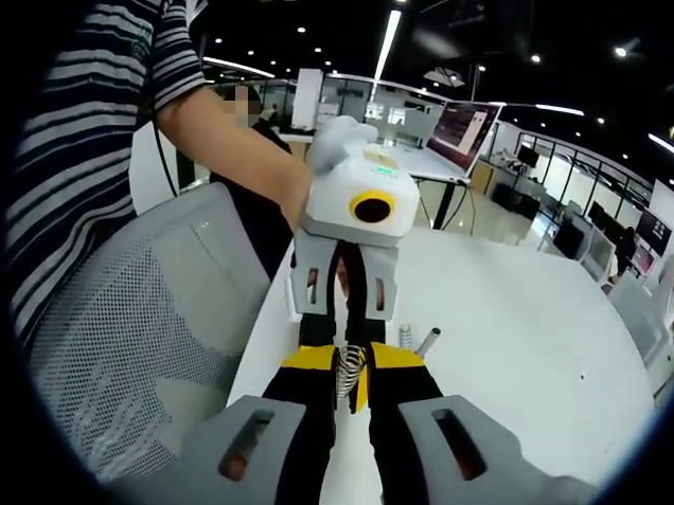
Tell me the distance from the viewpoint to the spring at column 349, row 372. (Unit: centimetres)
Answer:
11.9 centimetres
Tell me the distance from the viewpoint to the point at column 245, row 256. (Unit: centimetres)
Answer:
30.0 centimetres
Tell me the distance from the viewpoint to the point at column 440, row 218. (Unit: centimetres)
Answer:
79.6 centimetres
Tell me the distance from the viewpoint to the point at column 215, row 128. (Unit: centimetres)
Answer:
21.2 centimetres
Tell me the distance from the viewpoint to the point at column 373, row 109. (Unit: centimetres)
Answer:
436.8 centimetres
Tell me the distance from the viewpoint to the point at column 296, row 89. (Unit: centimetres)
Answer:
423.1 centimetres
